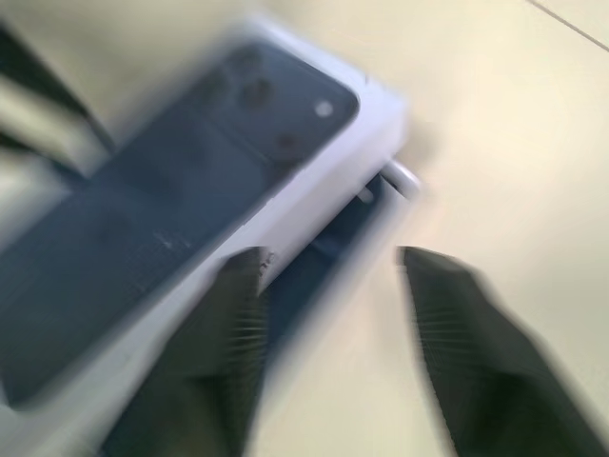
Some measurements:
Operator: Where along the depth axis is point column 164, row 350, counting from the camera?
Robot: 6.3 centimetres.
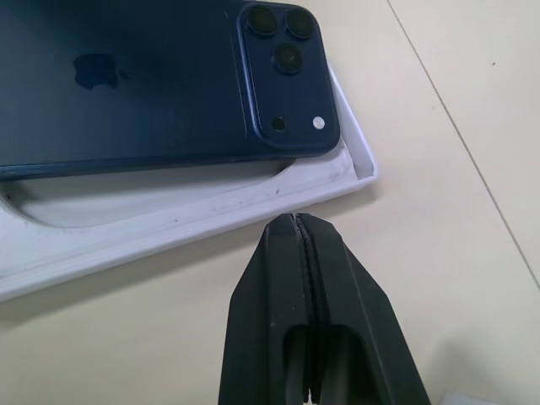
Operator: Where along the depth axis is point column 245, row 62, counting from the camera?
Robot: 15.7 centimetres.
